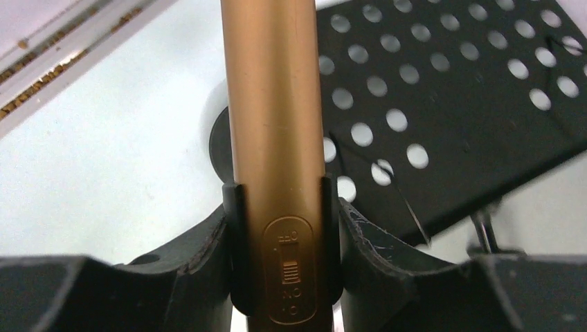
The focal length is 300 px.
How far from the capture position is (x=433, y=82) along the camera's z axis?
0.326 m

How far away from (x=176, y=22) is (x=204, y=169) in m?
0.155

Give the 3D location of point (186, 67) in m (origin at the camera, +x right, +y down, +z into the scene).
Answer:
(-0.114, -0.105, 0.312)

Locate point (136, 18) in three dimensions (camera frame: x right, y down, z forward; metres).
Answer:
(-0.166, -0.156, 0.308)

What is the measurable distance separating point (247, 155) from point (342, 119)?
0.211m

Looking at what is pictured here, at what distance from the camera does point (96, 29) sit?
0.312 meters

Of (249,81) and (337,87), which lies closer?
(249,81)

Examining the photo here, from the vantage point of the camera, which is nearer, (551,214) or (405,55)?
(405,55)

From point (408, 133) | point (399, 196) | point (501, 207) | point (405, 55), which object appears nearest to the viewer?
point (399, 196)

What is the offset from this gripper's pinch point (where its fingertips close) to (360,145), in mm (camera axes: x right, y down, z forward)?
(66, -39, 145)

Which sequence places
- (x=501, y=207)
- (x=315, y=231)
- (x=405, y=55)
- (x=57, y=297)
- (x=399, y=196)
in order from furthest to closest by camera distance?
(x=501, y=207)
(x=405, y=55)
(x=399, y=196)
(x=315, y=231)
(x=57, y=297)

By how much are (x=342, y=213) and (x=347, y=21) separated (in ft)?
0.947

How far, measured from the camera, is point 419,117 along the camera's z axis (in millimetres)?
311

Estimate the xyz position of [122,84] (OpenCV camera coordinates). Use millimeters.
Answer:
(-174, -84, 298)

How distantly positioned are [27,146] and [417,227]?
0.376m

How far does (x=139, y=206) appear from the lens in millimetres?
310

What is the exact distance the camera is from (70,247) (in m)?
0.297

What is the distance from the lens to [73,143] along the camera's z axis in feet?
0.954

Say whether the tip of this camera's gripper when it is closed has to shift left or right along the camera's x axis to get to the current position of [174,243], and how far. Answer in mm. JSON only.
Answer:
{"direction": "left", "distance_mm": 35}

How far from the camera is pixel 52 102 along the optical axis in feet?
0.933

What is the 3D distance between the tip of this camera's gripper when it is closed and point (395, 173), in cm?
17.2

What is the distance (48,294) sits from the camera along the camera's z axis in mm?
33

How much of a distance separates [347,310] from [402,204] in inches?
10.47

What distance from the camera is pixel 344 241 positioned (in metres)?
0.109

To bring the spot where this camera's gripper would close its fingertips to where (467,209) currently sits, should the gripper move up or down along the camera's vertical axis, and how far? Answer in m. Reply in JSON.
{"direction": "down", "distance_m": 0.023}

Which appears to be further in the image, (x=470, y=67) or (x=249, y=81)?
(x=470, y=67)

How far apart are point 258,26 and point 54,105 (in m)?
0.289
